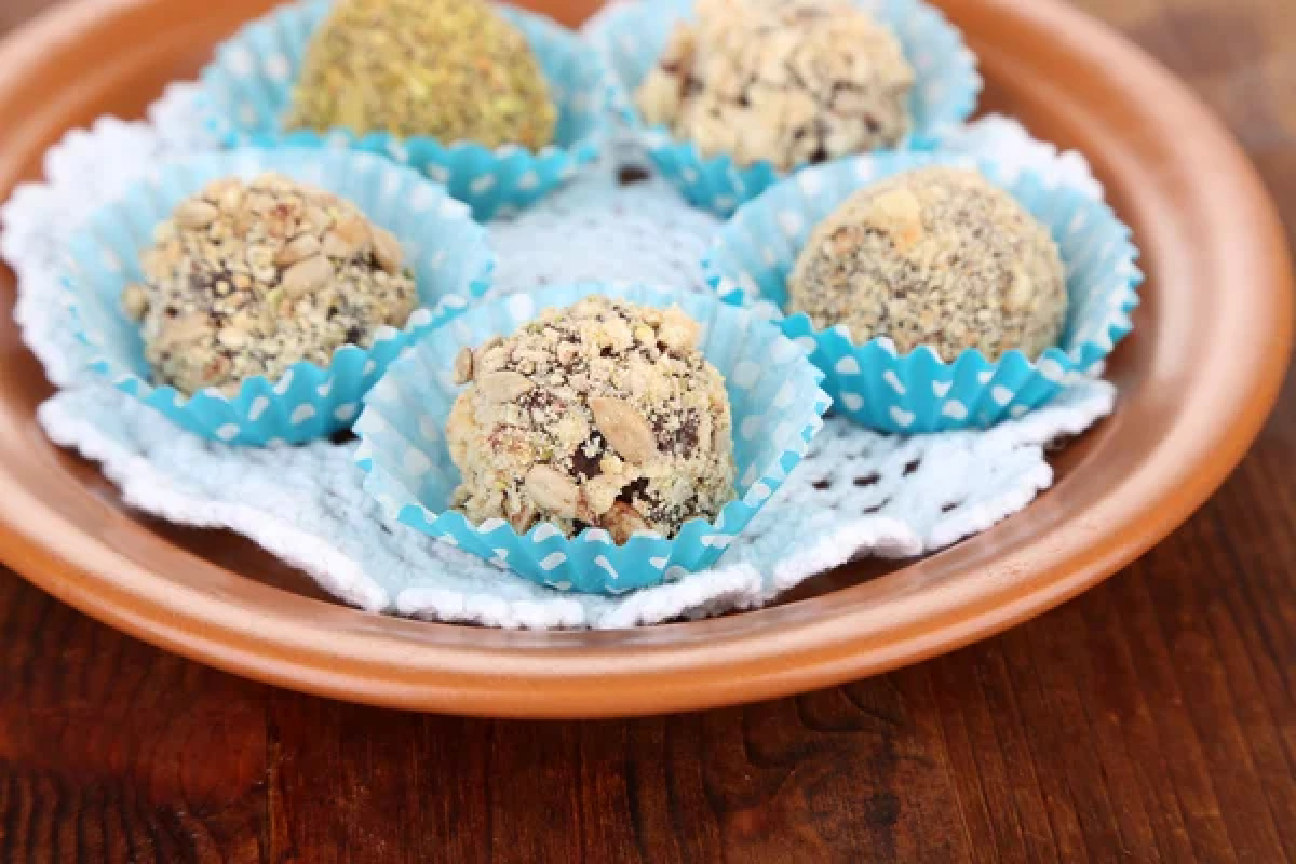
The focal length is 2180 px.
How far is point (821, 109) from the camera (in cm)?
33.2
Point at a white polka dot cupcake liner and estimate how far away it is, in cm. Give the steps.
Pixel: (590, 556)
Endpoints: (361, 465), (819, 422)
Size in pixels = sqrt((819 - 361)^2 + (465 - 422)^2) = 460 px
True size: about 6.0 cm
Depth = focal length * true size / size in pixels = 2180 * 6.0 / 460 = 28.4 cm
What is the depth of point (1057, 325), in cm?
30.4
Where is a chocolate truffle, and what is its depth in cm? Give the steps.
Pixel: (592, 424)
Endpoints: (448, 426), (731, 422)
Size in pixels = sqrt((731 - 448)^2 + (426 - 422)^2) = 283 px
True size: about 3.5 cm
Depth = focal length * true size / size in pixels = 2180 * 3.5 / 283 = 27.0 cm
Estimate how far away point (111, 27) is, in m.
0.35
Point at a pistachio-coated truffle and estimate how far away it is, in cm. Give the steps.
Pixel: (936, 268)
Endpoints: (802, 253), (1065, 281)
Size in pixels = sqrt((1065 - 802)^2 + (281 - 253)^2) = 264 px
True size: about 3.6 cm
Depth = focal length * true size / size in pixels = 2180 * 3.6 / 264 = 29.7 cm
